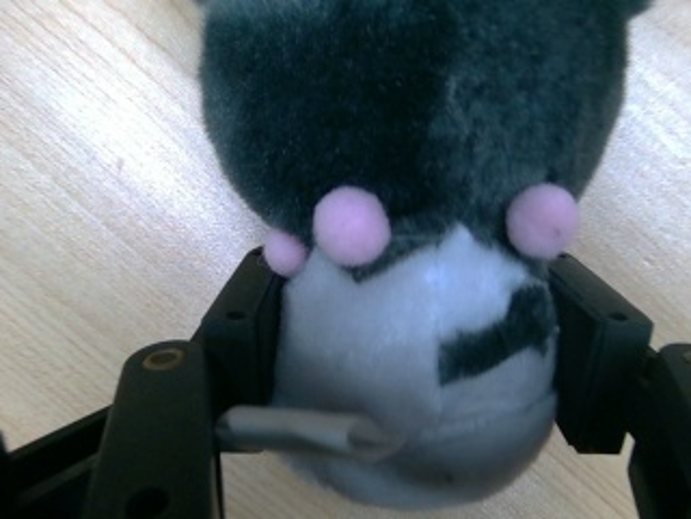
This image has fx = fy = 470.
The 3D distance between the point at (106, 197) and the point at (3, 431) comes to 7.2 centimetres.
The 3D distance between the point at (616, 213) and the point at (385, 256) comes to 7.5 centimetres.
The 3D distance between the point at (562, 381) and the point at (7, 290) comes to 13.2 centimetres.
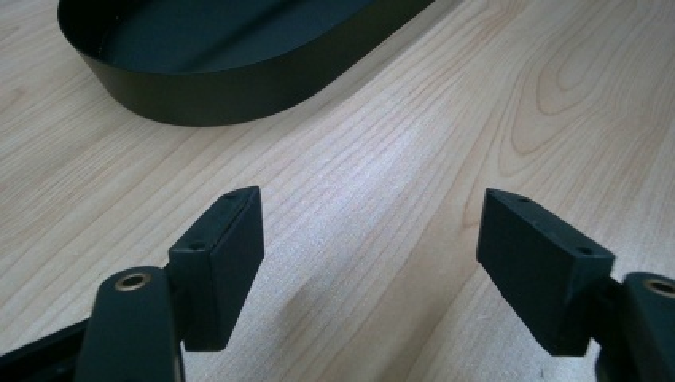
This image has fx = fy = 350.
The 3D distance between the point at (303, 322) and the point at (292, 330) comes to 0.4 centimetres.
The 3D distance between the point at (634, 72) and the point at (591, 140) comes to 5.8 centimetres.
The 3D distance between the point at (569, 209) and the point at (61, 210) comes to 20.5 centimetres.
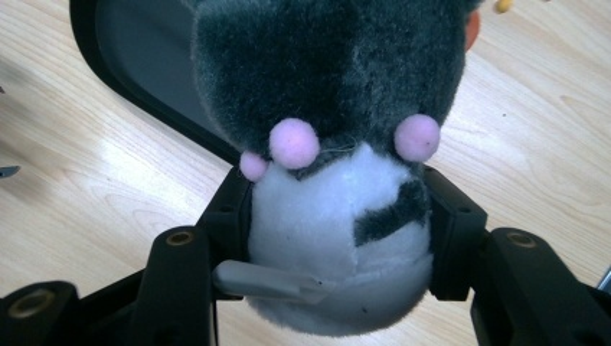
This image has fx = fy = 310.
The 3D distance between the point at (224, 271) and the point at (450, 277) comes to 5.4 centimetres.
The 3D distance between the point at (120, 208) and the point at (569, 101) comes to 41.8 centimetres.
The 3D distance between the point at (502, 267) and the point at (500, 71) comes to 27.4 centimetres.
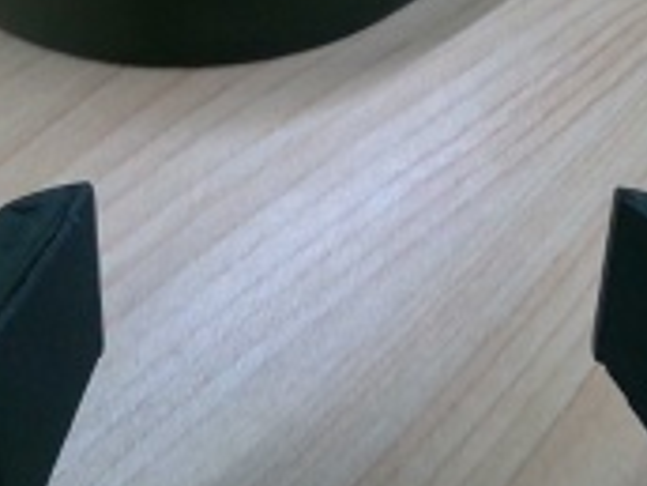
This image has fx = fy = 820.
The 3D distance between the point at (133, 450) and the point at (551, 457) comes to 6.7 centimetres.
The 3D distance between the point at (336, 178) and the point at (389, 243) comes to 1.8 centimetres.
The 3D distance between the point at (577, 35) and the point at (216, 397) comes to 11.8 centimetres.
